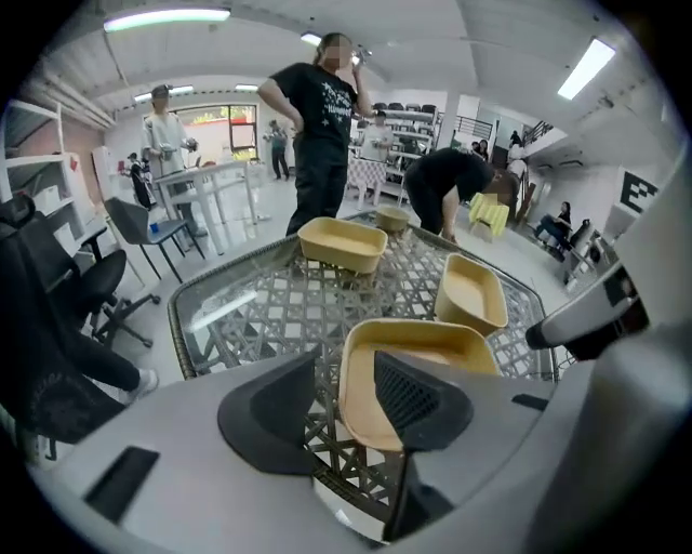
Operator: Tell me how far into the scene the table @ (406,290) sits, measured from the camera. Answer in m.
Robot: 0.285 m.
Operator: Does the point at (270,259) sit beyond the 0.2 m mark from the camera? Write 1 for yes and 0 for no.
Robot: 1
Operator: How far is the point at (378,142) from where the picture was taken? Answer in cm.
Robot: 217.7 cm.
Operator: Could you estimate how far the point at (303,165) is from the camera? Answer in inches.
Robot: 30.2 in.
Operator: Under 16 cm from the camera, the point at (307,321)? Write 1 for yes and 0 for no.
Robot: 0
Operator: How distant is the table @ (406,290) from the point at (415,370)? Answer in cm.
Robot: 23.6 cm.
